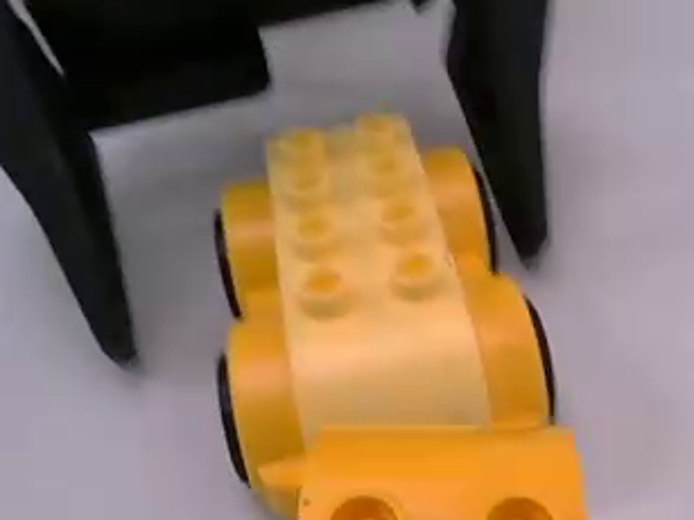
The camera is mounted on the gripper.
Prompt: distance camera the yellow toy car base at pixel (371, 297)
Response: 15.8 centimeters.

